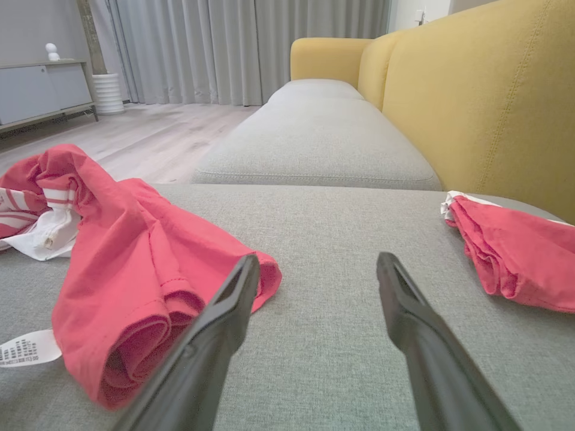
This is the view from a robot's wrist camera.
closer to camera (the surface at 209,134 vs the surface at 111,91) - The surface at 209,134
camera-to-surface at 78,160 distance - 0.29 metres
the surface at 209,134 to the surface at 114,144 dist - 0.62 metres
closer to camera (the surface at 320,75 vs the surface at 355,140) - The surface at 355,140
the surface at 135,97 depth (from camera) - 3.65 metres
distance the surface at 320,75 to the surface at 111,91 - 1.96 metres
